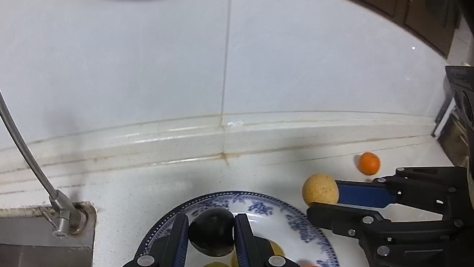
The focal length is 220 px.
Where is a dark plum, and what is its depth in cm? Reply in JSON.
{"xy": [212, 232], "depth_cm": 11.6}
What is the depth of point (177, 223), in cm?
11.1
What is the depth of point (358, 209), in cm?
11.1
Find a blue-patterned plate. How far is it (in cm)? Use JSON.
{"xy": [288, 210], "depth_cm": 24.8}
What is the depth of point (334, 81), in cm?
28.2
